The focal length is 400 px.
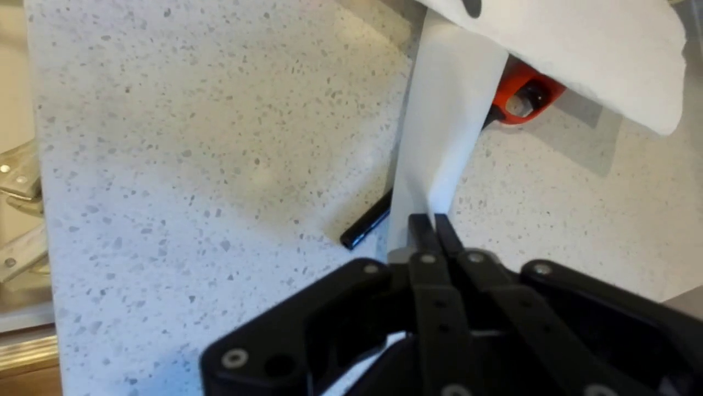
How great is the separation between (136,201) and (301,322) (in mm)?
127

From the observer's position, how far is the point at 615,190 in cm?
36.2

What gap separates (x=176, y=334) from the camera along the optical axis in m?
0.185

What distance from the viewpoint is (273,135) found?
21.8 cm

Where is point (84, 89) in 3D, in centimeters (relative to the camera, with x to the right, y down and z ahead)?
(-12.0, -4.9, 18.0)

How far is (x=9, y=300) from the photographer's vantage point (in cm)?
26.7

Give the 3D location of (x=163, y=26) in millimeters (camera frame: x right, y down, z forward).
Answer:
(-94, -85, 199)

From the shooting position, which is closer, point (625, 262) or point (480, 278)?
point (480, 278)

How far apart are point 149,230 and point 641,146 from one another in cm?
43.1

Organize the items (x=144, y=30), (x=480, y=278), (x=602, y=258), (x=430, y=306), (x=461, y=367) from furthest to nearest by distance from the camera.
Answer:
(x=602, y=258)
(x=144, y=30)
(x=480, y=278)
(x=430, y=306)
(x=461, y=367)

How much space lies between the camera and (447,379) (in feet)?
0.235

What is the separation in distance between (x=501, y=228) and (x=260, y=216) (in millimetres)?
174

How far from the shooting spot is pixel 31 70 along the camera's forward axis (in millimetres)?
172

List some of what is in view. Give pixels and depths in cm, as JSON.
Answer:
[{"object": "empty kitchen paper roll", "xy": [447, 104], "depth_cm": 21.8}]

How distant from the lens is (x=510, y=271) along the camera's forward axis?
0.128 m

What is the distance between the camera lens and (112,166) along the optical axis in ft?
0.595

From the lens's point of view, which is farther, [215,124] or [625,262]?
[625,262]
